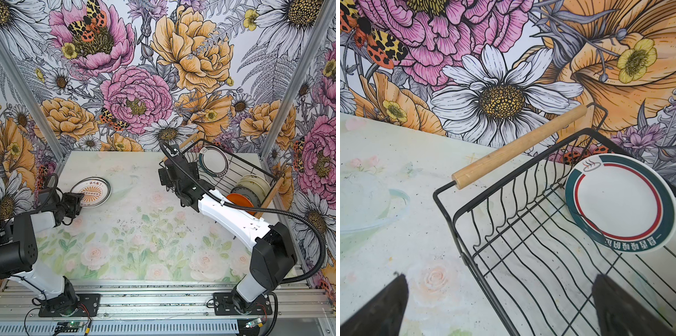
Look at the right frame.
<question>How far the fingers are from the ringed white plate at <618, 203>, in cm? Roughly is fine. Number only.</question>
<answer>32</answer>
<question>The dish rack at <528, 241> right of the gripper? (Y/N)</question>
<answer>Y</answer>
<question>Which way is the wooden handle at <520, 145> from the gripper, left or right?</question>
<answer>right</answer>
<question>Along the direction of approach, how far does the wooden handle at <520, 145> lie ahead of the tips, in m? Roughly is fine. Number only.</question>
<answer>0.17</answer>
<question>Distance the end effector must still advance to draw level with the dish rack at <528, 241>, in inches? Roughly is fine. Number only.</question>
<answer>9</answer>
